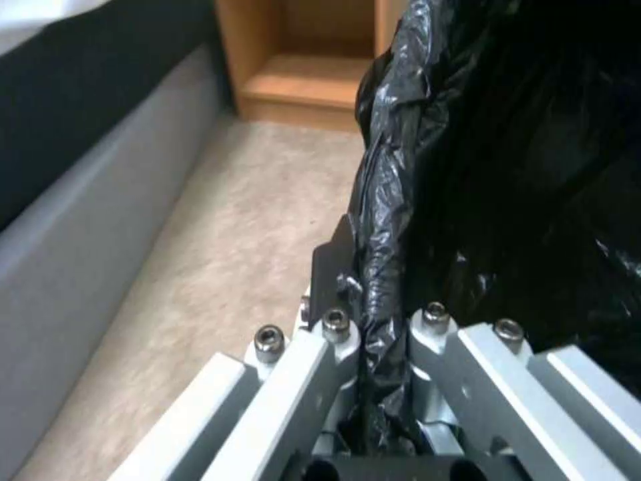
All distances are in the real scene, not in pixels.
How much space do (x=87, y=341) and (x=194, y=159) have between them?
38.4 cm

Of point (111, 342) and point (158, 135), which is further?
point (158, 135)

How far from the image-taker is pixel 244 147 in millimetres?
804

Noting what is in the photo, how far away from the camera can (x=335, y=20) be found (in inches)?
37.88

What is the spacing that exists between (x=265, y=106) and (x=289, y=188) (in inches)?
9.60

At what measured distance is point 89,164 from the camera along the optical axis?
474mm

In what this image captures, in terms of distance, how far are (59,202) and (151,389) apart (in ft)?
0.747

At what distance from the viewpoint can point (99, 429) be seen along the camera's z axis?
0.437 m

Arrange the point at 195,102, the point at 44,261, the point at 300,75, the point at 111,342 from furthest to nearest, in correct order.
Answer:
the point at 300,75
the point at 195,102
the point at 111,342
the point at 44,261

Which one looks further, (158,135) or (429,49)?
(158,135)

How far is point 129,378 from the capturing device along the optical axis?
1.566 ft

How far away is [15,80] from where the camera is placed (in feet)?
1.232

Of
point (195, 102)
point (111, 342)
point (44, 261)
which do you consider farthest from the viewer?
point (195, 102)

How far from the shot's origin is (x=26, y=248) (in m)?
0.393

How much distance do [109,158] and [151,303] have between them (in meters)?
0.187

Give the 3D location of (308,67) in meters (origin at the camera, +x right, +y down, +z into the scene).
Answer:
(-0.032, -0.352, 0.873)

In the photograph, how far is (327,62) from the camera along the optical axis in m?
0.877

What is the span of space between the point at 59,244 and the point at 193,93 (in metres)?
0.401

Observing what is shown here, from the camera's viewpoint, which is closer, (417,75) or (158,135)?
(417,75)

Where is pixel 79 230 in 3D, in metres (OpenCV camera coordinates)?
(-0.342, -0.013, 0.457)

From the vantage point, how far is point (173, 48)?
2.100 feet

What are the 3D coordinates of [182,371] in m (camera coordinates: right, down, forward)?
(-0.202, 0.140, 0.475)

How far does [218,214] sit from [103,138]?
0.224 metres
